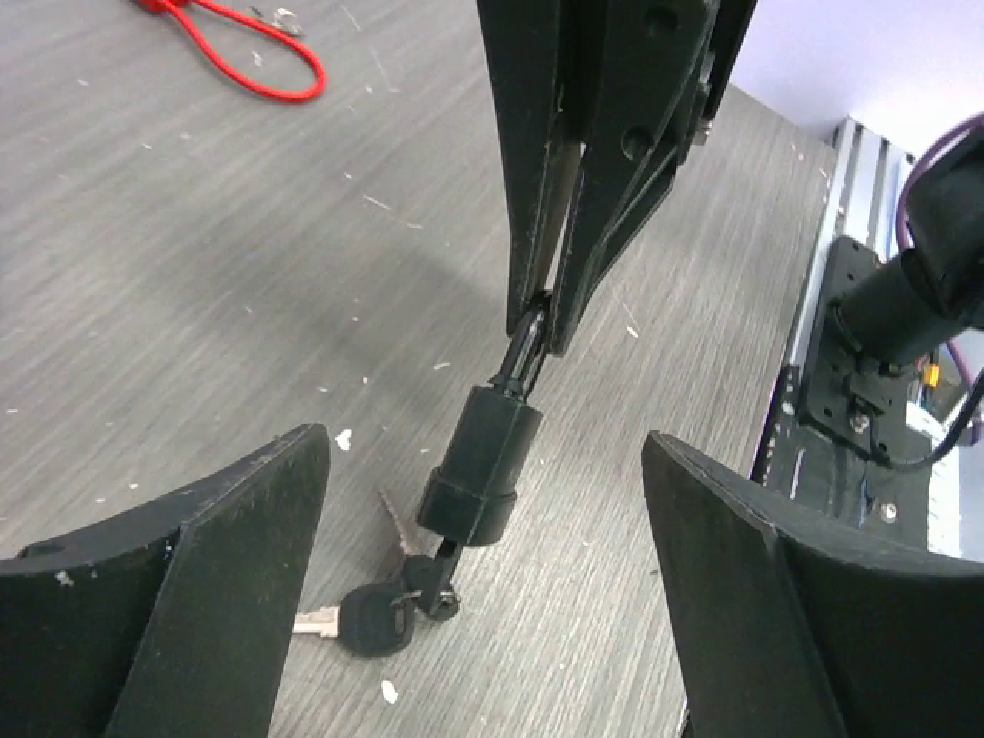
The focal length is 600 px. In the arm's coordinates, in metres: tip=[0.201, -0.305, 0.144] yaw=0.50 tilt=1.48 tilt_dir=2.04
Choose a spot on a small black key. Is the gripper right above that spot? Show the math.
Small black key: pixel (377, 614)
Where the gripper would land: (446, 501)
Error right in the image ≈ -0.009 m
Error up in the image ≈ -0.019 m
Image right, in the arm's axes = (cos(yaw), sin(yaw)) = (cos(0.50), sin(0.50)) = (0.878, 0.479)
Image up, in the arm's axes = (-sin(yaw), cos(yaw)) = (-0.479, 0.878)
Move = error right * image right + error up * image up = -0.009 * (0.878, 0.479) + (-0.019) * (-0.479, 0.878) = (0.001, -0.021) m
Target = tip + move = (0.201, -0.305) + (0.001, -0.021) = (0.202, -0.326) m
Distance to move = sqrt(0.001^2 + (-0.021)^2) = 0.021 m
Lined up (within 0.02 m)? 0.021 >= 0.02, so no
